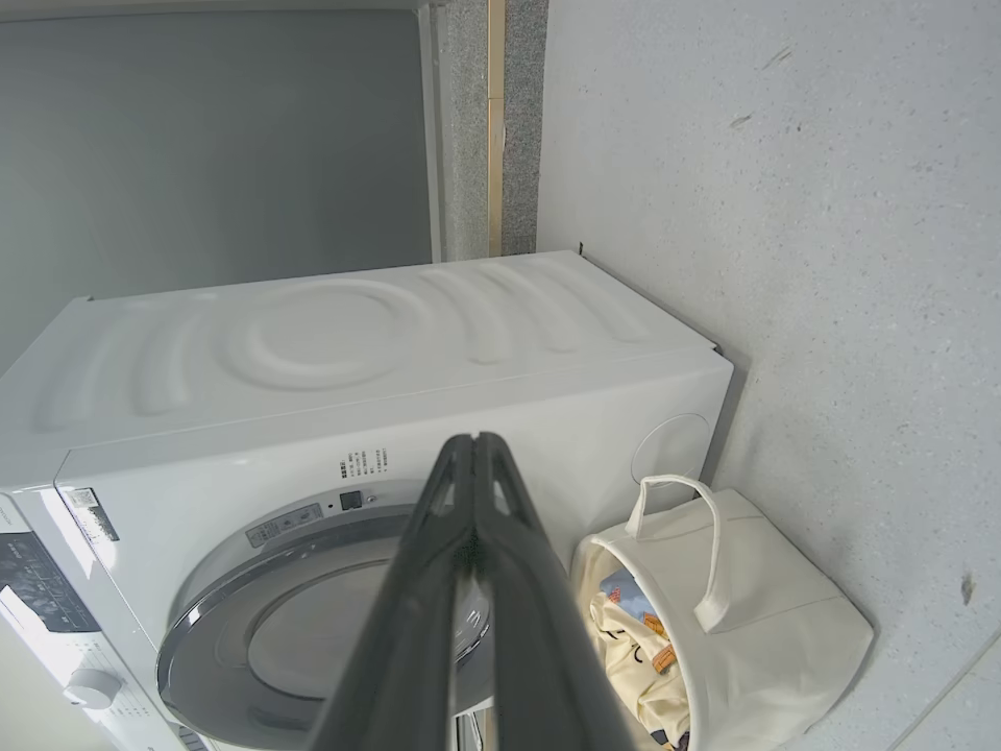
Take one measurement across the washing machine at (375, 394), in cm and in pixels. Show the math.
Real size ≈ 87.4 cm
Edges: (23, 638), (577, 255)
Apparent size = √((577 − 23)² + (638 − 255)²) = 674 px
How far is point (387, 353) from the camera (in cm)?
59.0
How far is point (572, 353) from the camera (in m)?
0.605
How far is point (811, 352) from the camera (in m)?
0.518
